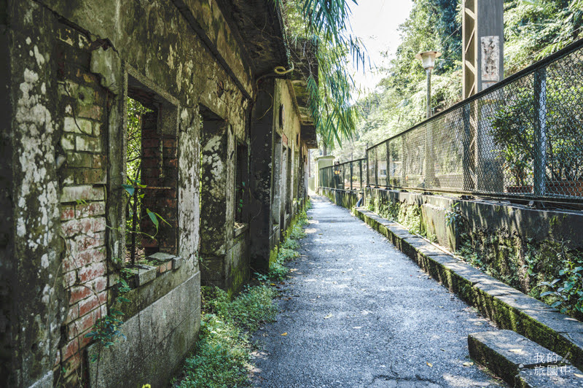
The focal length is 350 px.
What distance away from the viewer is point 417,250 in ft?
19.3

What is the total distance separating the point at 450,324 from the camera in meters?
3.52

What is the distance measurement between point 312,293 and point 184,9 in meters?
3.55

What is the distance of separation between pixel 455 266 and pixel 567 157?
2.01 m

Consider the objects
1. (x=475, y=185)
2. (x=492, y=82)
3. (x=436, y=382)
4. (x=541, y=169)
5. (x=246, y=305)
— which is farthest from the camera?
(x=492, y=82)

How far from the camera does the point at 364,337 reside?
334 cm

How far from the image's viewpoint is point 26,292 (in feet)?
4.02

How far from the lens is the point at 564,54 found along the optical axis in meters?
2.98

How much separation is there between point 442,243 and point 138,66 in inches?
210

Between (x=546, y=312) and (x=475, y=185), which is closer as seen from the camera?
(x=546, y=312)

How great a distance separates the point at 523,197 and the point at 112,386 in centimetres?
388

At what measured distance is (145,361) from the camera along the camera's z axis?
212cm

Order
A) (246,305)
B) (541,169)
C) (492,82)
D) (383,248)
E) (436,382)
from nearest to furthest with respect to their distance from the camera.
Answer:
(436,382)
(541,169)
(246,305)
(492,82)
(383,248)

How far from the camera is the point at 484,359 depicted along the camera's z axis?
8.74 ft

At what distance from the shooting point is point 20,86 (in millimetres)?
1196

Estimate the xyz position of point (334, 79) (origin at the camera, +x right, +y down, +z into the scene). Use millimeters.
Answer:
(539, -1442, 4480)

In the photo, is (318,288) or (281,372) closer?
(281,372)

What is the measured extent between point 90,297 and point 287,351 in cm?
194

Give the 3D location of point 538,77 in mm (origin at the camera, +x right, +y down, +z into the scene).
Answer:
(2335, -1097, 3344)

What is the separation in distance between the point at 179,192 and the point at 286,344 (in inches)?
67.0

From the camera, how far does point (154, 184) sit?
263 centimetres

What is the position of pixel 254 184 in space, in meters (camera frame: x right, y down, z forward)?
(-0.56, -0.14, 5.40)

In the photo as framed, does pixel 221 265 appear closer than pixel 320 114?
Yes
